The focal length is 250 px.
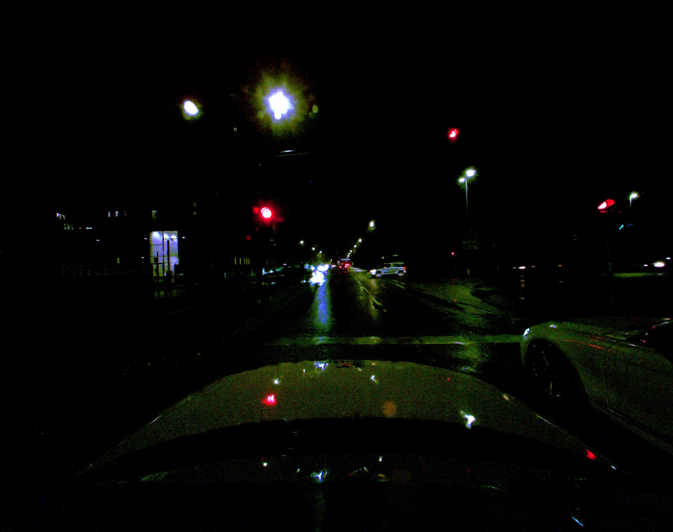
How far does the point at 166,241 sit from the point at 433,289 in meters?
28.9

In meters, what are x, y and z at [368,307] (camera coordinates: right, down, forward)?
(1.00, 1.56, 9.30)

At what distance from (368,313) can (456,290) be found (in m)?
7.83

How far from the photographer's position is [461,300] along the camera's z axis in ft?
33.4

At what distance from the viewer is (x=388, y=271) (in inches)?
1066

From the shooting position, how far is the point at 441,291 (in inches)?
527

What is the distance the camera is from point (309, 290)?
47.3 ft

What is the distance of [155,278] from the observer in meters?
32.7

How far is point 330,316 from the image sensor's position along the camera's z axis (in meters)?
7.74

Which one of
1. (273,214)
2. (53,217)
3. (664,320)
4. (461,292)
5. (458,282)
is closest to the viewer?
(664,320)

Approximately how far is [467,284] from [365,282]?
24.9 feet

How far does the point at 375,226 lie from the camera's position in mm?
56572

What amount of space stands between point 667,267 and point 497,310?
31976mm

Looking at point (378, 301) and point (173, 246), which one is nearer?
point (378, 301)

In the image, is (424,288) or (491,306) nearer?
(491,306)

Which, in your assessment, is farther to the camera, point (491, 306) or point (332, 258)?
point (332, 258)

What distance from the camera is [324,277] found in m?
42.3

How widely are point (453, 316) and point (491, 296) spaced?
5.34 metres

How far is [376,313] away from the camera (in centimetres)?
795

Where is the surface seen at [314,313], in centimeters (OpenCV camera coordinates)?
(-88, 157, 820)

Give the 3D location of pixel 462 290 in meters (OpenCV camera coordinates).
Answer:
(6.67, 1.41, 13.91)

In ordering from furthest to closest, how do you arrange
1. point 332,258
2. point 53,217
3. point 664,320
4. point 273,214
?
point 332,258
point 273,214
point 53,217
point 664,320

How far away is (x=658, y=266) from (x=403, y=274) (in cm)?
2702
